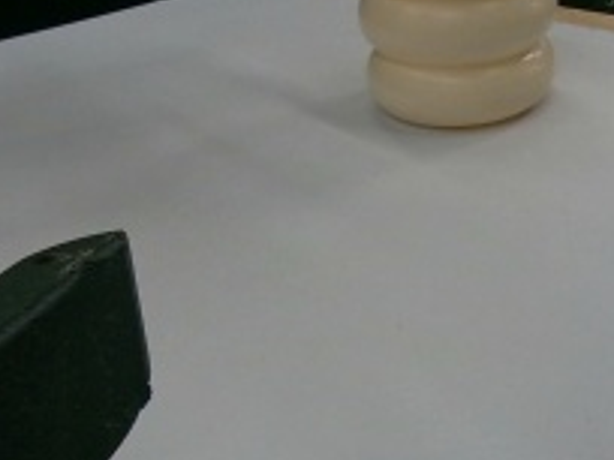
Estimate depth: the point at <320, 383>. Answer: About 19.9cm
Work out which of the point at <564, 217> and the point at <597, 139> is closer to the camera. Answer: The point at <564, 217>
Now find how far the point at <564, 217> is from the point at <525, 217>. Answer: About 1.6cm
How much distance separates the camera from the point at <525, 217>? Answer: About 25.5cm
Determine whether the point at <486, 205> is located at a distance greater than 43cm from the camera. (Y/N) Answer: N
